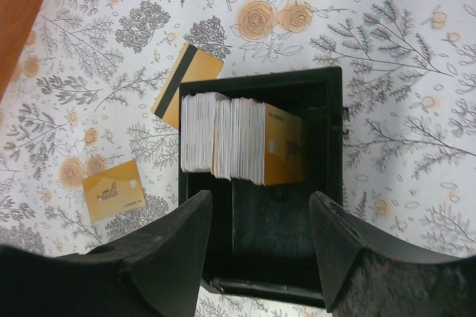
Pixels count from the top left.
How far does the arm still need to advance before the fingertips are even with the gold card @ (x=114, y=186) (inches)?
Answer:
About 4.3 inches.
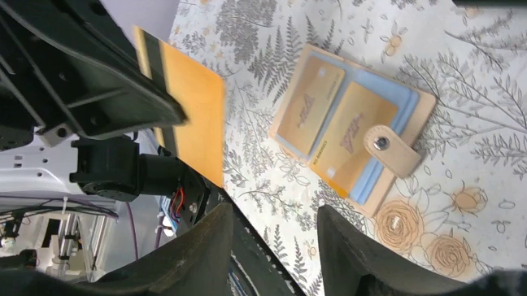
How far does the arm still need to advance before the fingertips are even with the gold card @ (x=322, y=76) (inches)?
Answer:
About 7.6 inches.
